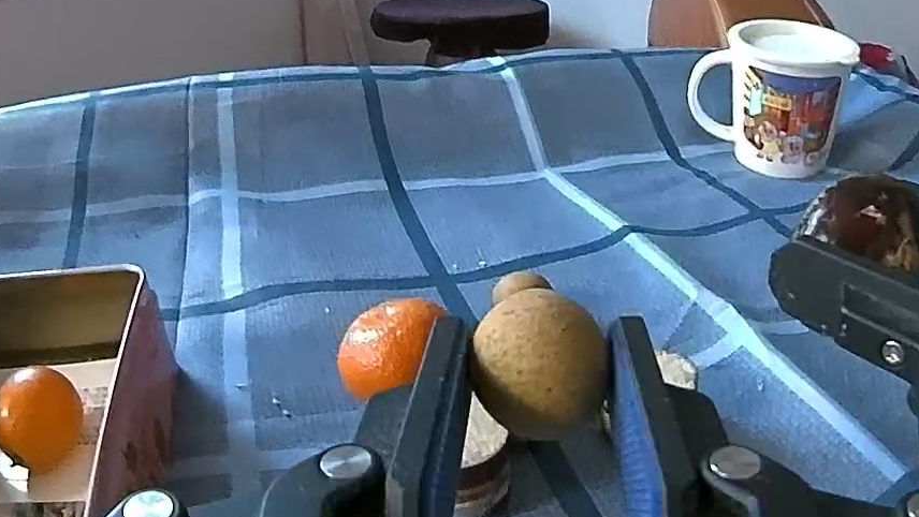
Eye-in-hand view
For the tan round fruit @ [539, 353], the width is 0.9 in.
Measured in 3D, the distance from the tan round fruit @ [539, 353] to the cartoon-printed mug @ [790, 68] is 14.2 in.
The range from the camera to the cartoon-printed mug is 16.1 in.
